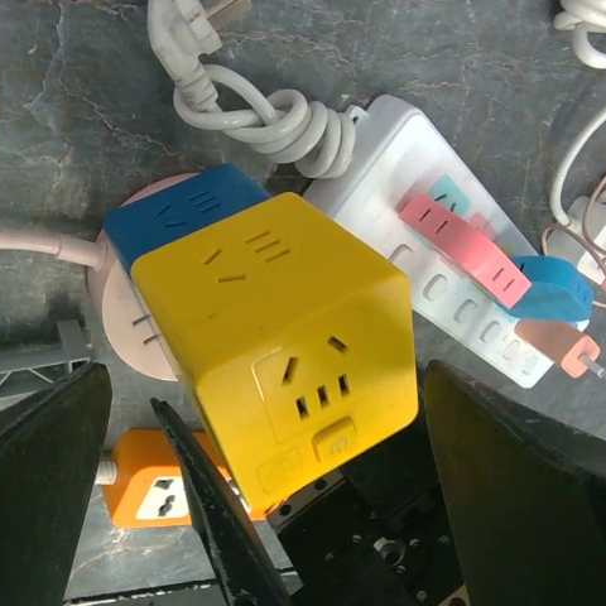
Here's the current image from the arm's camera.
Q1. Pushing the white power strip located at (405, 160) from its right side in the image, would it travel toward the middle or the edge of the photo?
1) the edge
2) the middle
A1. 2)

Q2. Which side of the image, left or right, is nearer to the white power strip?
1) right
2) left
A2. 1)

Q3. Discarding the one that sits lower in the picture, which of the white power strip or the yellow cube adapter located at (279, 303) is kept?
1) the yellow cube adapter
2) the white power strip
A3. 2)

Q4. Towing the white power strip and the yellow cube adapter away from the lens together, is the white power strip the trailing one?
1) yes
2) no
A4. 2)

